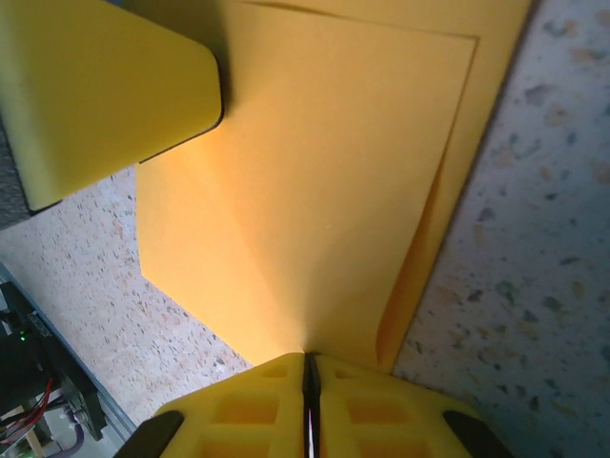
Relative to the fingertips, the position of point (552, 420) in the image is lower.
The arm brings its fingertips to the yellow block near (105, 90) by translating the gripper 3.3 cm to the left, 6.6 cm up and 0.5 cm back.
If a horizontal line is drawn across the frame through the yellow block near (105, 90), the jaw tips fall below it.
